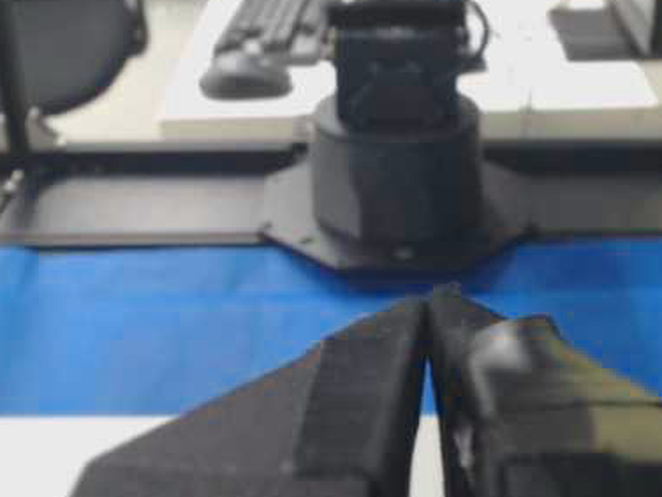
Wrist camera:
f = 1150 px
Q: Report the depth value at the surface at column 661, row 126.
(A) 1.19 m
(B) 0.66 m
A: (A) 1.19 m
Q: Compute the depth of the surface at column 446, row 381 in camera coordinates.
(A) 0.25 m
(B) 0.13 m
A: (B) 0.13 m
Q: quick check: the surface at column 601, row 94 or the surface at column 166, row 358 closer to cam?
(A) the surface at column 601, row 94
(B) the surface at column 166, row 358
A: (B) the surface at column 166, row 358
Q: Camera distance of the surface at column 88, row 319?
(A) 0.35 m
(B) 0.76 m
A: (B) 0.76 m
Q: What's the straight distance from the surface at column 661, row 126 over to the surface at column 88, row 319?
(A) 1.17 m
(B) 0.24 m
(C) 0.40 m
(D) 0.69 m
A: (D) 0.69 m
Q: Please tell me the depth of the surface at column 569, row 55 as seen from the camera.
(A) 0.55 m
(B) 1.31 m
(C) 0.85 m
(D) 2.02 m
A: (B) 1.31 m
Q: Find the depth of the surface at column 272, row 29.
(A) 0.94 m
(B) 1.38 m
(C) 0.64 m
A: (B) 1.38 m
